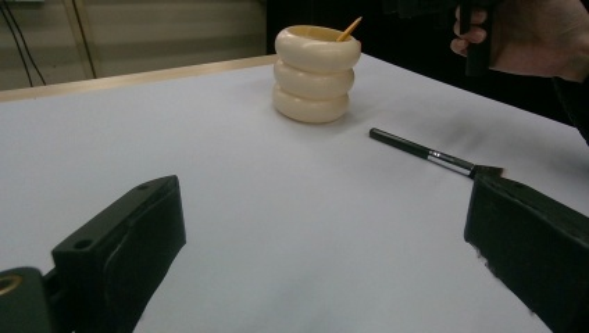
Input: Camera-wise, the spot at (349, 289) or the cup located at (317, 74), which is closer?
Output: The spot at (349, 289).
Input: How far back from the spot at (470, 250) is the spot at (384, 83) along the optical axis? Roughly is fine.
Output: Approx. 30 cm.
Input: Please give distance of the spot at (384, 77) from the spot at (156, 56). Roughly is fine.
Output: Approx. 132 cm.
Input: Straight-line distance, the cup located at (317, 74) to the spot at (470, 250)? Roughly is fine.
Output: Approx. 23 cm.
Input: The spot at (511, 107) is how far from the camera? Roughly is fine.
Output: Approx. 51 cm.
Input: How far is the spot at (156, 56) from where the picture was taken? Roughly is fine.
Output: Approx. 149 cm.
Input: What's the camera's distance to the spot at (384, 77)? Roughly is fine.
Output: Approx. 57 cm.
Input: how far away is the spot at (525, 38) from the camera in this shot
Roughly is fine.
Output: Approx. 33 cm.
